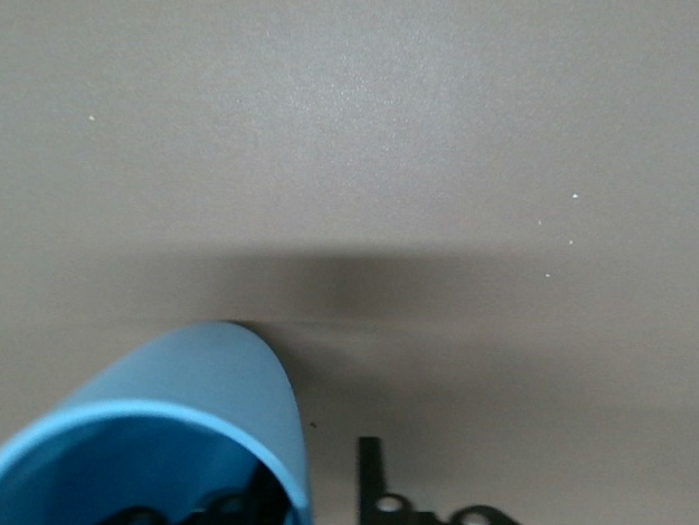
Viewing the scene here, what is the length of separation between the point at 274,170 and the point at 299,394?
94 mm

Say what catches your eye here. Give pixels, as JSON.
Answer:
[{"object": "blue cup", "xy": [157, 413]}]

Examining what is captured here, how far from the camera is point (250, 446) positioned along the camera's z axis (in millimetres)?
124

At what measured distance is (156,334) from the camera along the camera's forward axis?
21.1 cm

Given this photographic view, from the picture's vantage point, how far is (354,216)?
201mm

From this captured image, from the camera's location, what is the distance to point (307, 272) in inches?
8.11

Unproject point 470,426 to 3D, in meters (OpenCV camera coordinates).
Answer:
(0.053, 0.072, 0.217)

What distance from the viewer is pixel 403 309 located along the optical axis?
208mm

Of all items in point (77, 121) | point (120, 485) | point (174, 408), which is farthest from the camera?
point (77, 121)

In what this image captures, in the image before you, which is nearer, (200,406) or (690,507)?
(200,406)

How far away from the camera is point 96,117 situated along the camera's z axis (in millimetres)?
196

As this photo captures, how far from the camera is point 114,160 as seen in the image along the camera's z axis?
19.9cm

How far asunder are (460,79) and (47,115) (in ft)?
0.522

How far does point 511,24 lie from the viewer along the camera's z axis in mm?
188

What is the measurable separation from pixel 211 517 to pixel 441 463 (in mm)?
134

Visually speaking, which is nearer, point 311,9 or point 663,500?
point 311,9

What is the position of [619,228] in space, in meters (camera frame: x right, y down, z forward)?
(0.108, -0.014, 0.201)

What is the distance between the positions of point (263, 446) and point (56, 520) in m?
0.077
